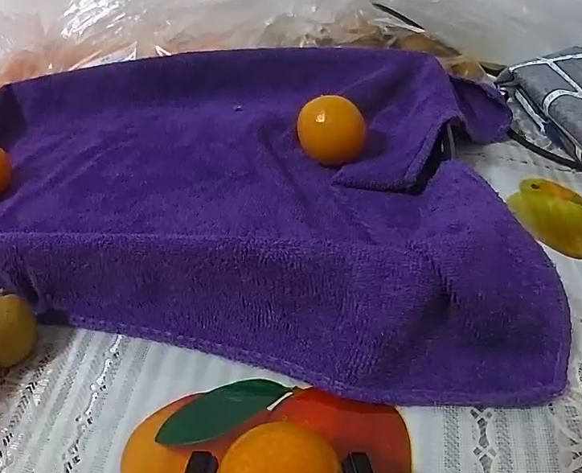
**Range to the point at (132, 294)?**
Maybe 159 millimeters.

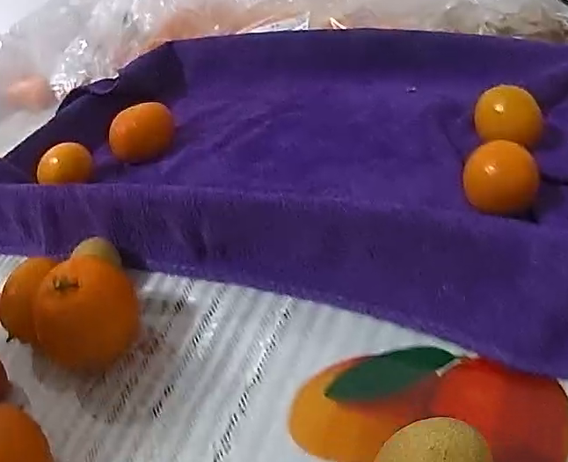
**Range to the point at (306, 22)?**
Maybe 389 millimeters.

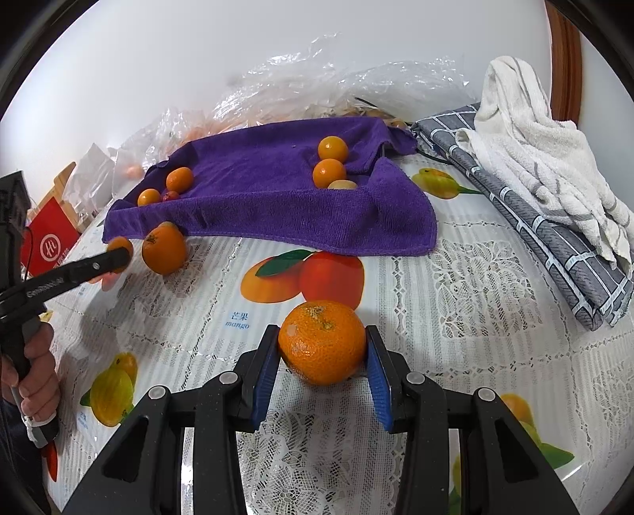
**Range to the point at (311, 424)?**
Maybe 100 millimeters.

